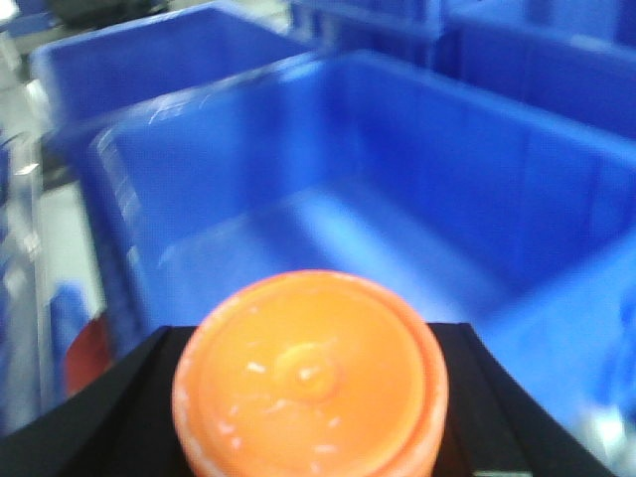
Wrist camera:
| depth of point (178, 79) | 34.7in. |
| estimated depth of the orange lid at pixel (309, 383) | 3.3in. |
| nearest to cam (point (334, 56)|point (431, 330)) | Point (431, 330). |
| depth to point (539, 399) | 11.5in. |
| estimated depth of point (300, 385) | 3.2in. |
